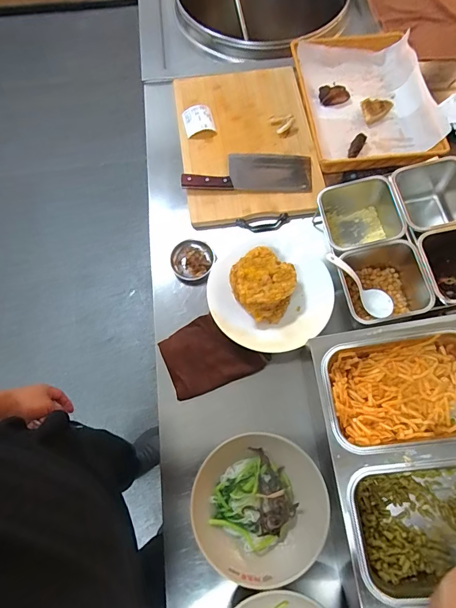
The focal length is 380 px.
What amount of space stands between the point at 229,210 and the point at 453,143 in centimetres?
53.3

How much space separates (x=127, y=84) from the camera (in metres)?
1.789

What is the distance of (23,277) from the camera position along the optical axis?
5.683 feet

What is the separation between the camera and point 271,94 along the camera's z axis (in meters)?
0.895

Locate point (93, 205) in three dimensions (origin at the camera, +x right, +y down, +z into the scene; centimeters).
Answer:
(-64.0, -47.1, 183.1)

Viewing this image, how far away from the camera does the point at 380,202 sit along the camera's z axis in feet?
2.454

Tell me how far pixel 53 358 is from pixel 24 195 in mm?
830

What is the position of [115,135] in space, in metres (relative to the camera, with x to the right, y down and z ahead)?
(-0.546, -0.818, 1.862)

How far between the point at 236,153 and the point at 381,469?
2.286 feet

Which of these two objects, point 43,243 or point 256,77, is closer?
point 256,77

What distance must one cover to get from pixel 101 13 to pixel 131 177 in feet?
2.660

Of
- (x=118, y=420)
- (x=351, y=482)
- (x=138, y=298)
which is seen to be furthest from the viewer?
(x=138, y=298)

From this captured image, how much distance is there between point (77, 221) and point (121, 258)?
1.010ft

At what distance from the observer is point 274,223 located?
2.765 ft

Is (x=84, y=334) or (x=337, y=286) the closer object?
(x=337, y=286)

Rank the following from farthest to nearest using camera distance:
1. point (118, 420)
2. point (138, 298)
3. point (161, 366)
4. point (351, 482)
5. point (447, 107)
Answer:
1. point (138, 298)
2. point (118, 420)
3. point (447, 107)
4. point (161, 366)
5. point (351, 482)

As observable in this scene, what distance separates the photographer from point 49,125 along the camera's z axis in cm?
200.7

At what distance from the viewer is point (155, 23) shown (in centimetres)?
97.9

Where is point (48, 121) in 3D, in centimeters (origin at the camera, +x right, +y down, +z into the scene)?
(-93.8, -95.6, 201.1)

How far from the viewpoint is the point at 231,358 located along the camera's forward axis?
2.404 feet

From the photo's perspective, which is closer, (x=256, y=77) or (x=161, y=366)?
(x=161, y=366)

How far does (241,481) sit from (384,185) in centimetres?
58.1

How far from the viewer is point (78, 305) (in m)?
1.681
